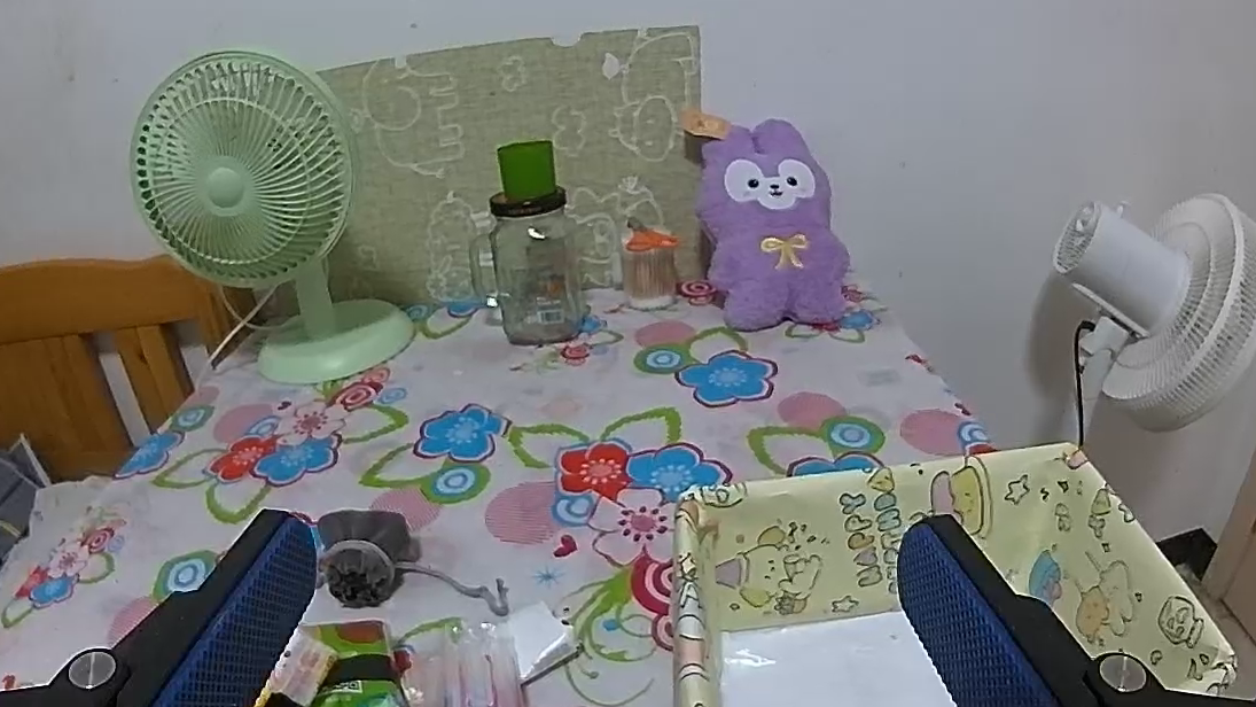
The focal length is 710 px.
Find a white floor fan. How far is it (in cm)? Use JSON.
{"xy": [1180, 295], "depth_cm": 58.4}
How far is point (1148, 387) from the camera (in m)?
0.600
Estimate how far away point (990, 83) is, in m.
0.704
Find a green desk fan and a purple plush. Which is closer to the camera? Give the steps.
Green desk fan: at (243, 155), depth ≈ 51.5 cm
Purple plush: at (766, 197), depth ≈ 65.8 cm
Compare the depths: 51.5 < 65.8
Closer to the camera: green desk fan
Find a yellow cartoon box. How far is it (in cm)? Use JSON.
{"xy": [766, 554], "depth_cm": 29.6}
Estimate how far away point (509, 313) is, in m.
0.661
